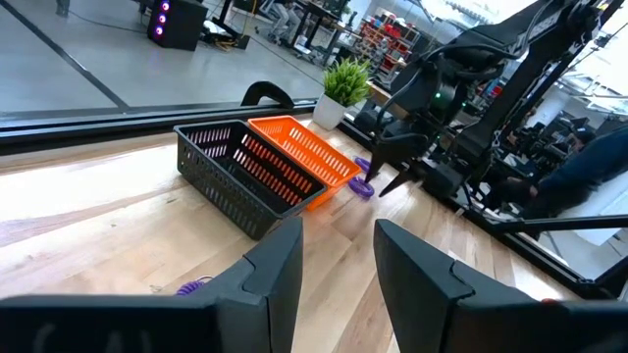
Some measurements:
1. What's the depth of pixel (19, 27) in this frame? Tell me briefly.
About 2.10 m.
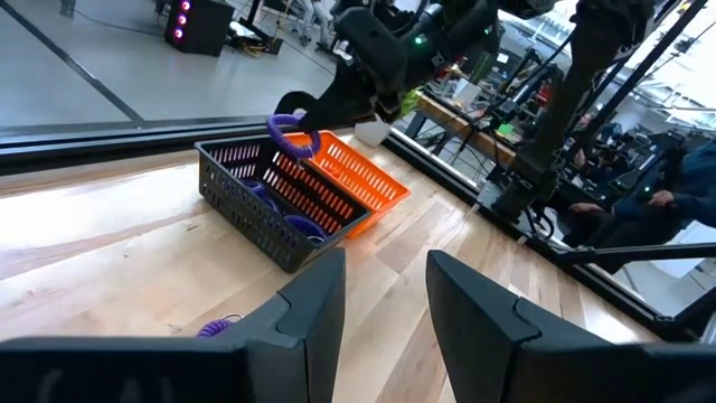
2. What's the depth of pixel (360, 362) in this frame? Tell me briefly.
About 0.29 m.
